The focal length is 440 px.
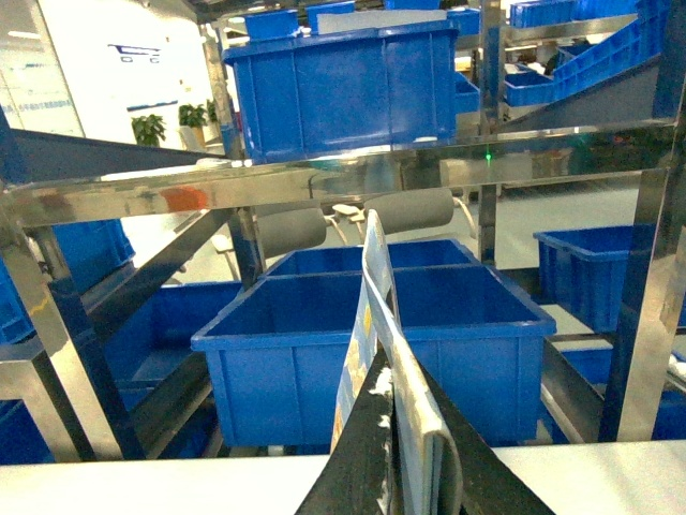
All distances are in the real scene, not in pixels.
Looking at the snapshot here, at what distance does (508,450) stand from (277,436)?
0.304 m

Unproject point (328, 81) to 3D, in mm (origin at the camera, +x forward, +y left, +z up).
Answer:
(637, 40, 277)

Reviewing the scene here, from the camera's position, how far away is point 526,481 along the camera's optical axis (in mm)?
455

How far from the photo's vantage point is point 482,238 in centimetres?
112.3

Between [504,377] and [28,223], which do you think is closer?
[28,223]

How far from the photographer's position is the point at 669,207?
14.79 inches

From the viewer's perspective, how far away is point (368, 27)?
621 mm

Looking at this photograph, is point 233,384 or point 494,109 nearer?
point 233,384

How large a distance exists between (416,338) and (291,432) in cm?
22.4

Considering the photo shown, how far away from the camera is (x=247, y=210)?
3.718 feet

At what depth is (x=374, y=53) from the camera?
0.620 meters

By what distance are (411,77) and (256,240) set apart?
2.227 ft

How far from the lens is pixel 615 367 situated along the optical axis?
48.1cm

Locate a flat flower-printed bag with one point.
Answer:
[375,280]

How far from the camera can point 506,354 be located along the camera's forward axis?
0.543 metres

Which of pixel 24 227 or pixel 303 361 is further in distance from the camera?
pixel 303 361

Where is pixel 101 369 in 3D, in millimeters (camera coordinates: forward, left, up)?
(525, 311, -124)

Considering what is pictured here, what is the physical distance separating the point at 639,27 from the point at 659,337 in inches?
19.61
